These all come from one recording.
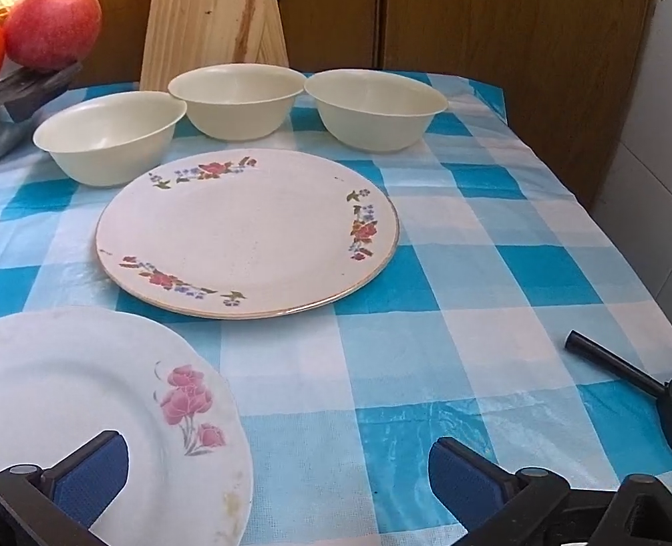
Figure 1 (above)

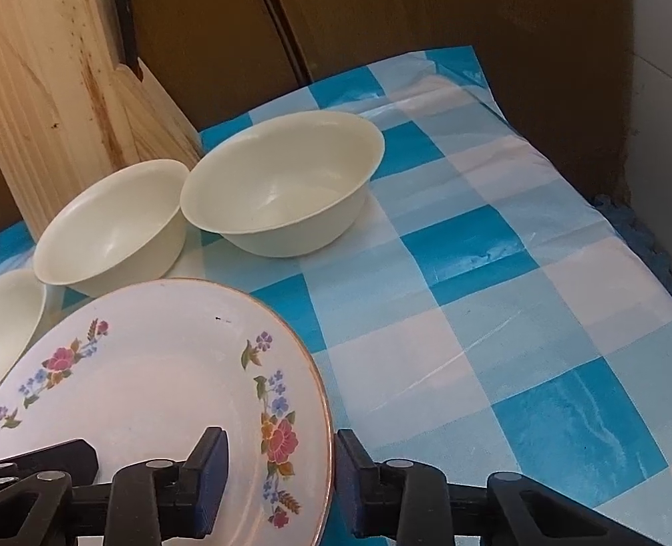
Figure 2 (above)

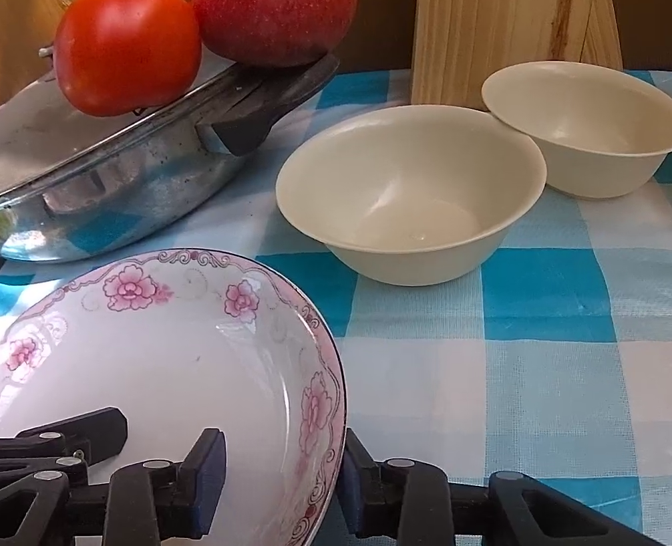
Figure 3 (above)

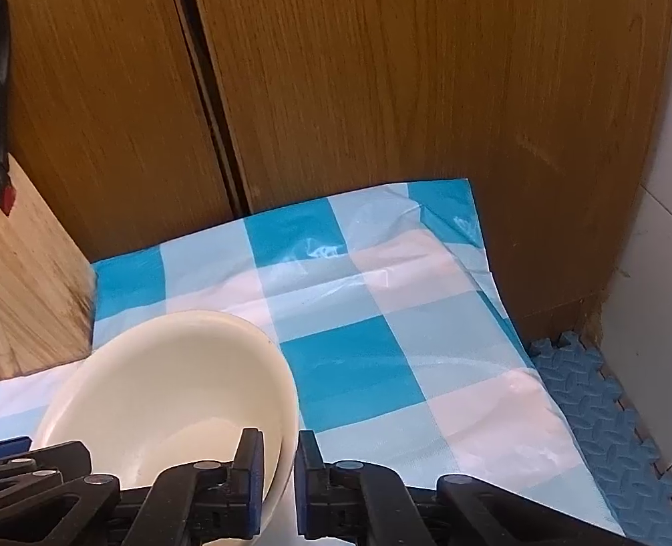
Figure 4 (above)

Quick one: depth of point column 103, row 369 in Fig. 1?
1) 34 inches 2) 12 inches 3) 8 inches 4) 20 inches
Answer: 3
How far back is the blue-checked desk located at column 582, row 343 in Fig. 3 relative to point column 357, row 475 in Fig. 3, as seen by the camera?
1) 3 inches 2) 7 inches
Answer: 1
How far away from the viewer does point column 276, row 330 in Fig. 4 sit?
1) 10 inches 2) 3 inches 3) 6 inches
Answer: 1
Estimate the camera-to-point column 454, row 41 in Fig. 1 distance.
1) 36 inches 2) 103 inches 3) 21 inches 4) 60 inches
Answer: 3
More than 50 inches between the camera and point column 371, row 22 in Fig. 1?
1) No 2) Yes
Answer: 1
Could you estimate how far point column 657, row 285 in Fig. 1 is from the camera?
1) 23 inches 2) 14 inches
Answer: 1
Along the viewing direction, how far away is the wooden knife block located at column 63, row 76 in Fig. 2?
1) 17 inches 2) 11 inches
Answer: 2
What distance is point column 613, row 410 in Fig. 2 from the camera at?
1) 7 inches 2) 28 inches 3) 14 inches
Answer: 1
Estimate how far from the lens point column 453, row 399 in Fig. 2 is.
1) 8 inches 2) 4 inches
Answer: 1
